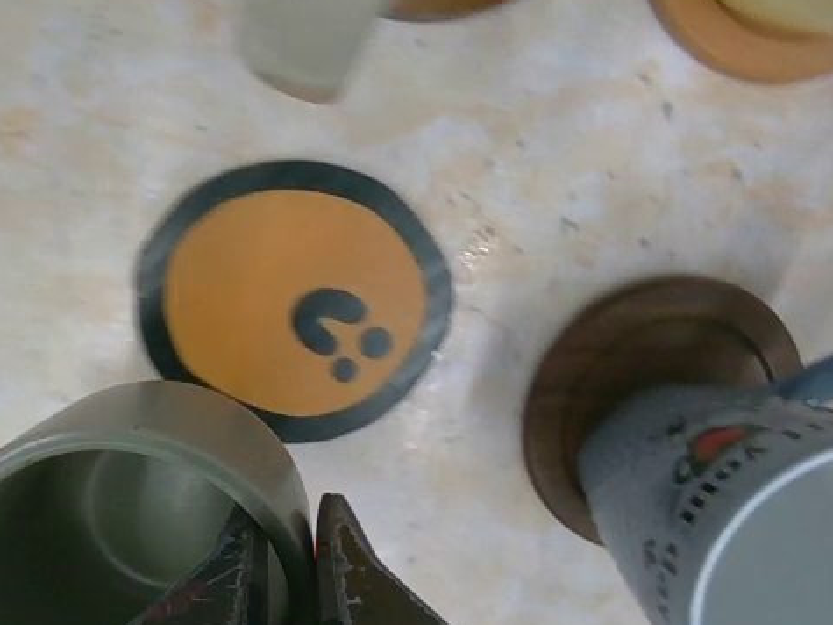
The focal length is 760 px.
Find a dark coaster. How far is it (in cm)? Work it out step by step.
Location: (677, 330)
Edge pixels: (531, 480), (746, 292)
Apparent span = √((746 − 531)² + (480 − 292)²) = 286 px
Real span ≈ 8.5 cm
Distance = focal length × real span ÷ apparent span = 760 × 8.5 ÷ 286 = 22.6 cm
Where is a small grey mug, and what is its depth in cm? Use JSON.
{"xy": [730, 485], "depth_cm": 15.4}
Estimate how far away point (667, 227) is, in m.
0.224
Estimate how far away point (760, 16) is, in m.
0.191
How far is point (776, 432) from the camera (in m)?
0.157
